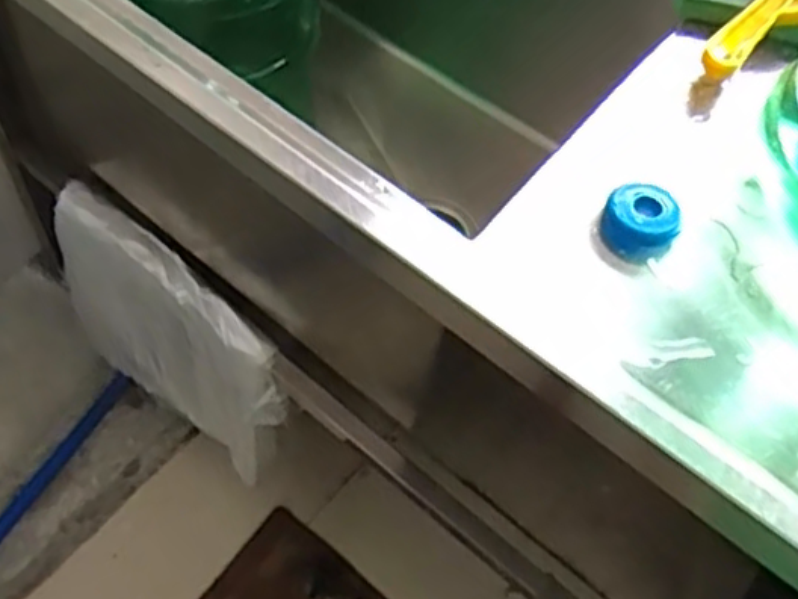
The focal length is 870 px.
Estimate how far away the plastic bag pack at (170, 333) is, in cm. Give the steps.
Edge pixels: (56, 203), (283, 423)
Actual span ≈ 42.7 cm
Span in the image = √((283 - 56)² + (423 - 203)²) = 316 px
Depth = focal length × actual span / span in the image = 870 × 42.7 / 316 = 117.6 cm
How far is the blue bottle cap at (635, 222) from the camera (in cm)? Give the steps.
Edge pixels: (598, 222), (681, 222)
Actual span ≈ 6.1 cm
Span in the image = 681 - 598 = 83 px
Depth = focal length × actual span / span in the image = 870 × 6.1 / 83 = 63.9 cm
